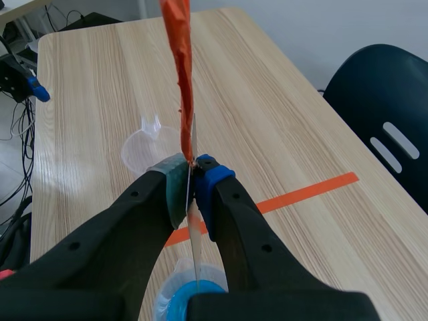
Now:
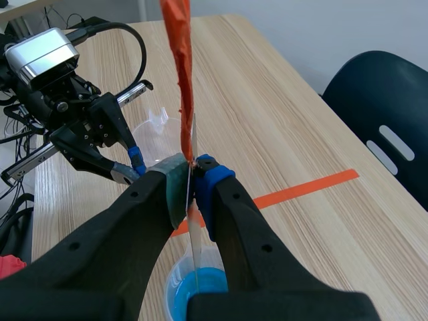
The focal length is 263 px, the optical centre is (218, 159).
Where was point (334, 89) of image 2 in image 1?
[336, 85]
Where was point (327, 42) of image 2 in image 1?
[330, 33]
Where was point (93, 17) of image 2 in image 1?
[93, 12]
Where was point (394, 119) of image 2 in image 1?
[399, 116]
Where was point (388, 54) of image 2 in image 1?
[392, 47]
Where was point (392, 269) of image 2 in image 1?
[389, 278]
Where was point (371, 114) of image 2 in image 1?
[374, 111]
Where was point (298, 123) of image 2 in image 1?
[297, 124]
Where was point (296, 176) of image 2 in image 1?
[293, 181]
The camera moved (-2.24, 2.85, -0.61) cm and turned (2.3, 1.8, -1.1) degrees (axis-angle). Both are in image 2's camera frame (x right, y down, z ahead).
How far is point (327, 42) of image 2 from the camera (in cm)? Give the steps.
In image 1: (330, 33)
Lens distortion: small
With the camera's turn undone = (330, 33) rotated by (-2.3, -1.8, 1.1) degrees = (321, 49)
Disparity in y = 49 - 42 = 7 px, too small to triangulate
Estimated depth: about 96.0 cm
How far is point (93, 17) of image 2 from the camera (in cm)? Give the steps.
In image 1: (93, 12)
Lens distortion: small
With the camera's turn undone = (93, 12) rotated by (-2.3, -1.8, 1.1) degrees = (88, 21)
Disparity in x = 88 - 93 = -5 px, too small to triangulate
Estimated depth: about 138.2 cm
